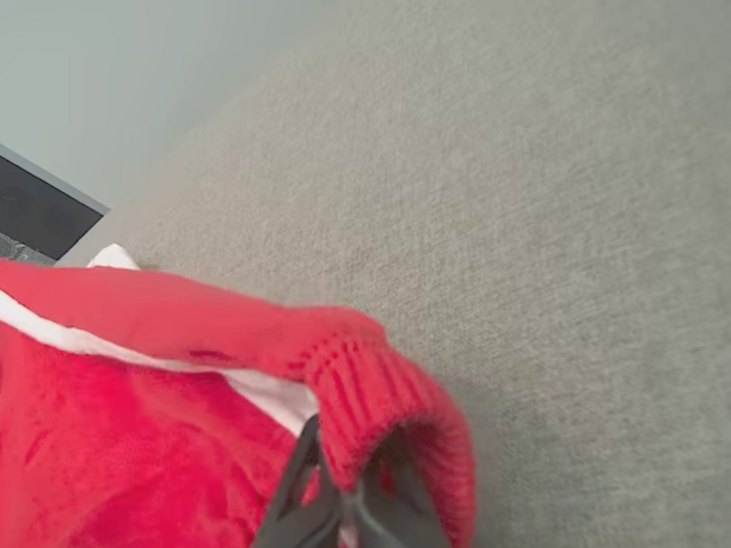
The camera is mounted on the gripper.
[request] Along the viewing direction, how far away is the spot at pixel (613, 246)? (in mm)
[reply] around 133 millimetres
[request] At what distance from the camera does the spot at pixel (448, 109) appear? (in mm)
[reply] around 206 millimetres
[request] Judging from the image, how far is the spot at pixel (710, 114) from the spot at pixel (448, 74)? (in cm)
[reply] around 10 centimetres
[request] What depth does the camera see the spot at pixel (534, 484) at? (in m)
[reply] around 0.12 metres
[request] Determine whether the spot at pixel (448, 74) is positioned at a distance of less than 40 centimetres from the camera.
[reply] yes
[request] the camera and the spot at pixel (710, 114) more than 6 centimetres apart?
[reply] yes
